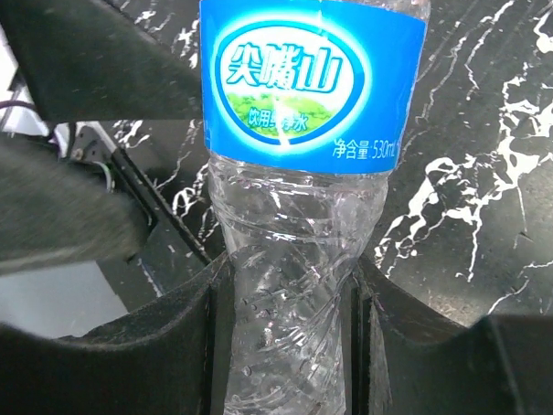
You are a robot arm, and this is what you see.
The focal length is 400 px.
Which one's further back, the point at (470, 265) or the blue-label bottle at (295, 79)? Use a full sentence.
As for the point at (470, 265) and the blue-label bottle at (295, 79), the farther away is the point at (470, 265).
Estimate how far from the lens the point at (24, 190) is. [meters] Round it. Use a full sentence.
The z-distance from the camera to the point at (24, 190) is 0.08 meters.
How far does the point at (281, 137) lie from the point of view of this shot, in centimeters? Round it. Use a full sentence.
Relative to the camera, the point at (281, 137) sits at a depth of 10 centimeters.
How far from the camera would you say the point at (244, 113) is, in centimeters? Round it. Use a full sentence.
The camera sees the point at (244, 113) at a depth of 10 centimeters.
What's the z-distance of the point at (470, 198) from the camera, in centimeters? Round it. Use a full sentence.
The distance between the lens and the point at (470, 198) is 27 centimeters.
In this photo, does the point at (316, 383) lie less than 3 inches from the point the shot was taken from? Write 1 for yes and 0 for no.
0
